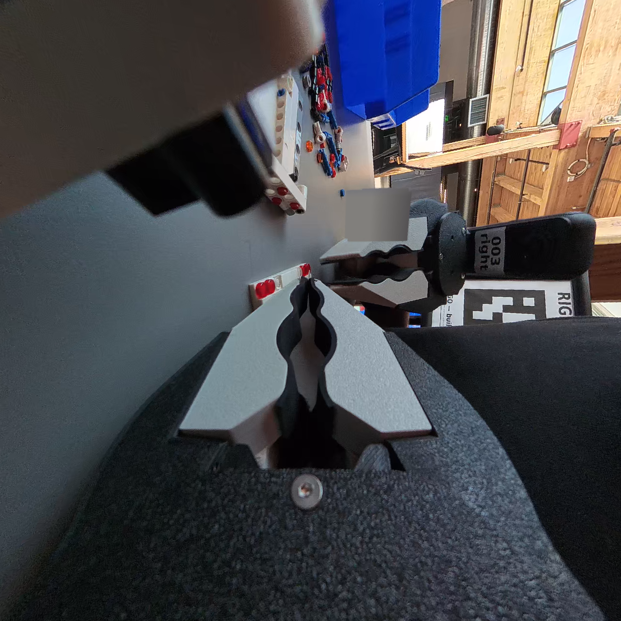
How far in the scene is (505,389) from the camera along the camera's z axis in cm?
20.5

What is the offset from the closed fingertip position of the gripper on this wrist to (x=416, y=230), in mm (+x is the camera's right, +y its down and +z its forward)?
(83, -48, 53)

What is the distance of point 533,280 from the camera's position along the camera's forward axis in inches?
22.81

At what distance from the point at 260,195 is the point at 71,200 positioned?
5.6 centimetres

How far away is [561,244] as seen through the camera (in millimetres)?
176

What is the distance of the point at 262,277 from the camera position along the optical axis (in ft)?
0.480

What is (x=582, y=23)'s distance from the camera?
3346mm

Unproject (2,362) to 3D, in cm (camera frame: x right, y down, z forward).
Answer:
(-6.3, 1.1, 5.4)

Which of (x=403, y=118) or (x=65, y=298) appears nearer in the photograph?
(x=65, y=298)

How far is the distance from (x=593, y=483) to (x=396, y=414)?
188mm

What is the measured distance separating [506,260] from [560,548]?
0.189 m

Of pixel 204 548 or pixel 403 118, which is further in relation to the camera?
pixel 403 118

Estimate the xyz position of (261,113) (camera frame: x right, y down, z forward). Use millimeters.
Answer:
(-26, -104, 137)

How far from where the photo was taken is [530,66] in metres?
4.714

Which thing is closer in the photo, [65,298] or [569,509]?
[65,298]

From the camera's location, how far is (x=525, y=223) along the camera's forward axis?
7.64 inches

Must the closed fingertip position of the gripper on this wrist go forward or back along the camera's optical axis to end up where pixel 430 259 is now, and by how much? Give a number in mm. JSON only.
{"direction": "forward", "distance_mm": 73}

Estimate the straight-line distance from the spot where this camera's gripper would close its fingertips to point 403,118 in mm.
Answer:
469

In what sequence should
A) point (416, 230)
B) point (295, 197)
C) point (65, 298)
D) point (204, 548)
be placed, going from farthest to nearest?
point (416, 230) > point (295, 197) > point (65, 298) > point (204, 548)

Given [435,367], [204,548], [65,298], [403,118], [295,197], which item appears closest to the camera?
[204,548]

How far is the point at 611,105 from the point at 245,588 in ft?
19.726

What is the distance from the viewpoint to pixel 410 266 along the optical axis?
0.768 feet

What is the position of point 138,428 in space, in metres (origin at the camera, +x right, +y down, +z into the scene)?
(-0.042, 0.029, 0.064)

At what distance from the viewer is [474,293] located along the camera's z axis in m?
0.619

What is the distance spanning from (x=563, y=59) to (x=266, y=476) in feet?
23.851

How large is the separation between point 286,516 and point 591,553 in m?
0.209

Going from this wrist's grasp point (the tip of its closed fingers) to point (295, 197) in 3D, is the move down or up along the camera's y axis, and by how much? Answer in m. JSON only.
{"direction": "up", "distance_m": 0.051}
